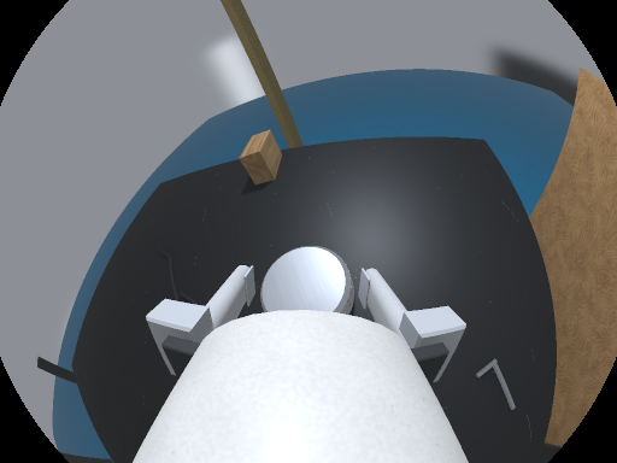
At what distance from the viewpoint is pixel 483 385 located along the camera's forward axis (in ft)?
0.306

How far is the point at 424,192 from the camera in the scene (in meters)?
0.235

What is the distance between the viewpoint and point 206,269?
273mm

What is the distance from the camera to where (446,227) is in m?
0.197

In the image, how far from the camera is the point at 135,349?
21.9 cm

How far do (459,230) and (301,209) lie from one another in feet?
0.670

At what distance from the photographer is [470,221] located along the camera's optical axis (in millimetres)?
189

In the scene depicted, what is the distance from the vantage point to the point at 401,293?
0.572ft

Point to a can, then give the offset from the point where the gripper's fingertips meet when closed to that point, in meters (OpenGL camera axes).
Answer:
(307, 282), offset (0.000, -0.013, -0.052)

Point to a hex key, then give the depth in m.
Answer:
[497,368], 0.094 m

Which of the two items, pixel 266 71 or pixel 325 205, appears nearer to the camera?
pixel 325 205

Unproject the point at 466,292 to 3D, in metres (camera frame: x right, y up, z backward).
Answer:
(0.149, -0.057, -0.149)

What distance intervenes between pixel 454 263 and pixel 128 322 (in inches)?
20.27

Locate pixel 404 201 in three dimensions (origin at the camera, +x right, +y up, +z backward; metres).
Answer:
(0.119, 0.037, -0.237)

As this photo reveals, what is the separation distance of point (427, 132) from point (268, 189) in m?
1.614

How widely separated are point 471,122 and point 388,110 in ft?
2.795

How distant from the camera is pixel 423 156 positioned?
0.908ft

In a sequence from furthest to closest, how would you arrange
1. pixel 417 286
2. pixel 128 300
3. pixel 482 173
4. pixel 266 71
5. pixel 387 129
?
pixel 387 129, pixel 266 71, pixel 128 300, pixel 482 173, pixel 417 286

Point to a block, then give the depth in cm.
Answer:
[262, 157], 31.7 cm

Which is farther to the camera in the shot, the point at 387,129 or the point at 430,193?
the point at 387,129
